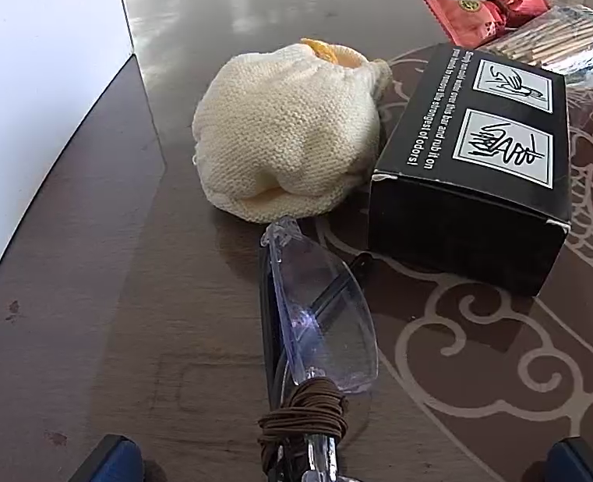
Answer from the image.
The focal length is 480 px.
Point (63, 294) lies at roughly one hundred fifty-two millimetres from the camera.
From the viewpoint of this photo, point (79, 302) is one hundred forty-nine millimetres away.
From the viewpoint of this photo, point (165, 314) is one hundred forty-three millimetres away.
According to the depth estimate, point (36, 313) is one hundred forty-seven millimetres from the camera.
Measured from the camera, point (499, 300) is one hundred thirty-seven millimetres away.
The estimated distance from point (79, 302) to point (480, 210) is one hundred twenty-eight millimetres.
